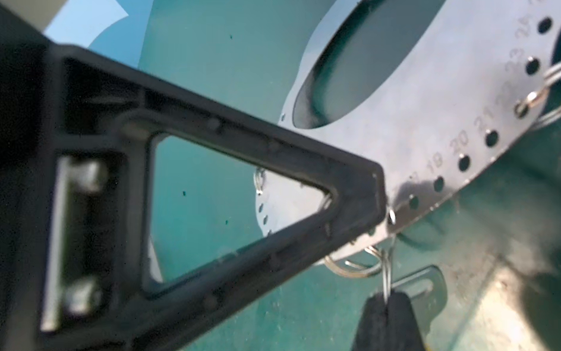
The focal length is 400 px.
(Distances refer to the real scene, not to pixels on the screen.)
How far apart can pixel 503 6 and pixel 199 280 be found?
103 mm

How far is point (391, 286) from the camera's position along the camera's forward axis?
0.141 meters

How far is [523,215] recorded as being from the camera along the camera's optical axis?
0.354 ft

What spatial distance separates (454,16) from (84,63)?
0.103m

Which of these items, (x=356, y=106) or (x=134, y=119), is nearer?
(x=134, y=119)

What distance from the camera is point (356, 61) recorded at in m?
0.174

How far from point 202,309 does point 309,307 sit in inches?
4.69

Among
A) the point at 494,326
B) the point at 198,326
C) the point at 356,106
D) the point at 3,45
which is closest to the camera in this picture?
the point at 3,45

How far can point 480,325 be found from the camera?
0.403 feet

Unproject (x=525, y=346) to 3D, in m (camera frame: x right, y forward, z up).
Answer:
(0.069, 0.110, -0.045)

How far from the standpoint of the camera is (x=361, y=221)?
100 millimetres

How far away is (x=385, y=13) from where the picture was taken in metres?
0.157

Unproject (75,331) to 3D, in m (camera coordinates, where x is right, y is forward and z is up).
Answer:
(-0.031, 0.080, -0.021)

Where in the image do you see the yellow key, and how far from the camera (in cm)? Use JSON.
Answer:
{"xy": [423, 282], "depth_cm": 13.5}

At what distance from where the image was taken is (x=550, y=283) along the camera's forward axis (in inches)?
4.03

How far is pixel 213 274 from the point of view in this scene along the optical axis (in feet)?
0.312

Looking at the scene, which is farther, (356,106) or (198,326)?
(356,106)

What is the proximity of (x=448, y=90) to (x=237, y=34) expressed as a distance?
0.205m
